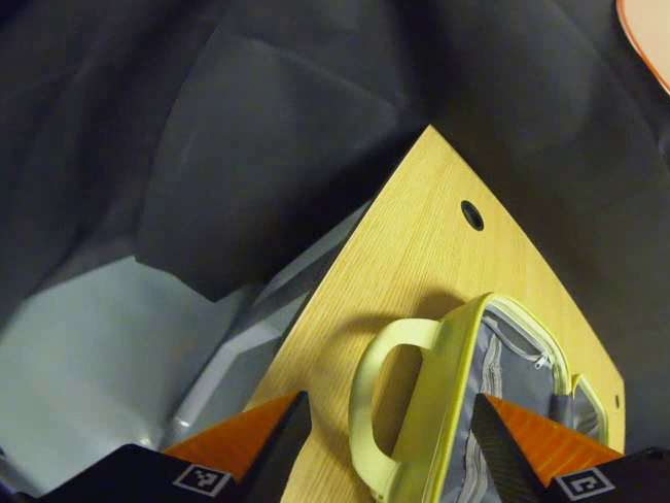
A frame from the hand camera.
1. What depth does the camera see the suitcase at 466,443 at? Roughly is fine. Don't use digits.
twenty-one centimetres
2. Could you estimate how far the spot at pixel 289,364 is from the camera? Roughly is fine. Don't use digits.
twenty centimetres
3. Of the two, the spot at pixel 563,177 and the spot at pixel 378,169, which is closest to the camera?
the spot at pixel 563,177
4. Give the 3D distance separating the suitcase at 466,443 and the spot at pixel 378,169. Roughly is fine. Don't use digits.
fifty-six centimetres
